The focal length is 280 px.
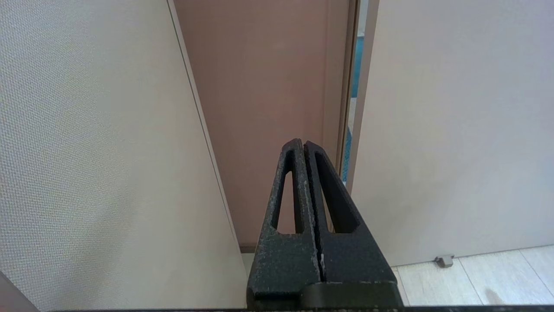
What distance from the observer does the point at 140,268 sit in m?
0.297

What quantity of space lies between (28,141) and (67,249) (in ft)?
0.267

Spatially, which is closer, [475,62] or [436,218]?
[475,62]

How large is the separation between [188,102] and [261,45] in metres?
0.205

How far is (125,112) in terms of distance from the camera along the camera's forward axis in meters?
0.285

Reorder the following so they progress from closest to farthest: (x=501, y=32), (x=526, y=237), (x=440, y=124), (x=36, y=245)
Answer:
(x=36, y=245) → (x=501, y=32) → (x=440, y=124) → (x=526, y=237)

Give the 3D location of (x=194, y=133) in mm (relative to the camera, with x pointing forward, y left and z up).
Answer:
(503, 148, 48)

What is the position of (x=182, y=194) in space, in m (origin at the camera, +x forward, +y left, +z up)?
(0.427, 0.144, -0.053)

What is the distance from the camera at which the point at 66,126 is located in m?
0.207

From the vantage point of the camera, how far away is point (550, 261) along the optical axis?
0.855 meters

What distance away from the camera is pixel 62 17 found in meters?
0.209

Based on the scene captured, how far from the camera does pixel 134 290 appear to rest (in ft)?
0.931

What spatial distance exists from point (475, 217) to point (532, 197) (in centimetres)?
13.7

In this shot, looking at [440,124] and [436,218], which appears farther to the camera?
[436,218]

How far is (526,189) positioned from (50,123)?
0.919 meters

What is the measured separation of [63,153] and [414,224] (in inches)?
30.68

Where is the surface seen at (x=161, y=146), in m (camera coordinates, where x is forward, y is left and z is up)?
(0.364, 0.149, 0.018)

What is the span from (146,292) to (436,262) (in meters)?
0.878

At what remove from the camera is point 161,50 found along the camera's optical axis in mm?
381

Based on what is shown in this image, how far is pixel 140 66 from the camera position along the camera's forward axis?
32.0 centimetres

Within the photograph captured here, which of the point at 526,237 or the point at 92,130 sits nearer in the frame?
the point at 92,130

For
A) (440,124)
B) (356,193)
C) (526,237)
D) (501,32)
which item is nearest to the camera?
(501,32)

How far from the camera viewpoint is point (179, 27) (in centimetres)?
46.3
